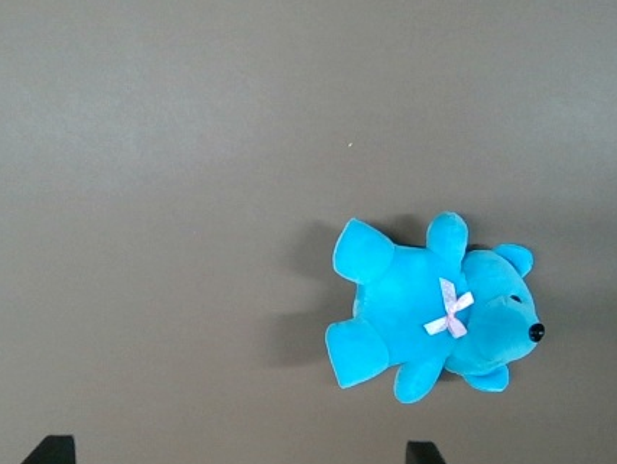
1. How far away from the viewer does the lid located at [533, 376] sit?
I don't see any lid in this image.
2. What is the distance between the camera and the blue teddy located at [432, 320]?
0.51 m
